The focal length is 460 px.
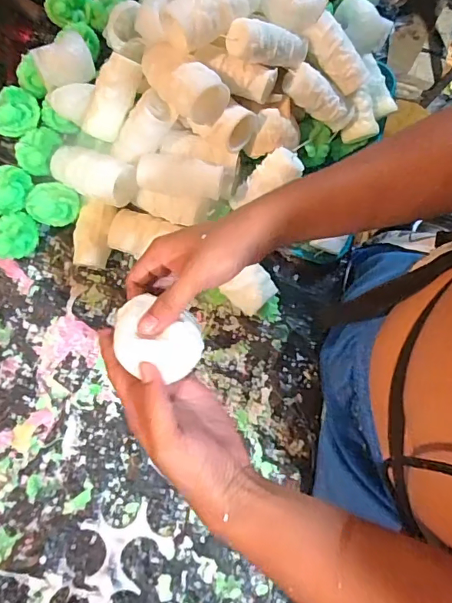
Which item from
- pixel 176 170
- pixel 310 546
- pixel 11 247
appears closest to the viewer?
pixel 310 546

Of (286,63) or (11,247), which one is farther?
(11,247)

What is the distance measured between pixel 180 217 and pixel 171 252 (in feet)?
0.788

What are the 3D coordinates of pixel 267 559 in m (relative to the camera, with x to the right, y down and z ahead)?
(0.029, 0.175, 0.366)

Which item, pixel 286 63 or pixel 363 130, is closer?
pixel 286 63

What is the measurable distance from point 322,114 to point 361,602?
531 millimetres

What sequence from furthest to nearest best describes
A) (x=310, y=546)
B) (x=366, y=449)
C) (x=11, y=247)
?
(x=11, y=247)
(x=366, y=449)
(x=310, y=546)

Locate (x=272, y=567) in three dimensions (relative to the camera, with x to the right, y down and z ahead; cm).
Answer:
(3.3, 17.9, 36.5)

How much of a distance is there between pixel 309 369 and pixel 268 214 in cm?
34.2

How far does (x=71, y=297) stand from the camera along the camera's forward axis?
683 mm

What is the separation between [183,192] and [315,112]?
0.718 feet

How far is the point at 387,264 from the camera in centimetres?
56.8

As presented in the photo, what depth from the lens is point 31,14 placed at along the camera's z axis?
126.6cm

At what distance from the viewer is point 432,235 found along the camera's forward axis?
1.761 feet

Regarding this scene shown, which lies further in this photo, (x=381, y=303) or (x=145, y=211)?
(x=145, y=211)

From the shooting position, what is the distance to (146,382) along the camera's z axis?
1.215 feet

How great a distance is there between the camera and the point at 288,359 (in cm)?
68.5

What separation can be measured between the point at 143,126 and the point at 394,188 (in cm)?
33.3

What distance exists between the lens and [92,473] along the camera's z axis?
67.1 cm

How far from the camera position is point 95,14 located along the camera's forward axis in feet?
2.129

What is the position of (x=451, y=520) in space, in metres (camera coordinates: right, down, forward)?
(0.164, 0.153, 0.374)

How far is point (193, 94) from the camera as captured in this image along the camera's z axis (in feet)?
1.684

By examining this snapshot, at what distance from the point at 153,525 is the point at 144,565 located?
0.155 feet
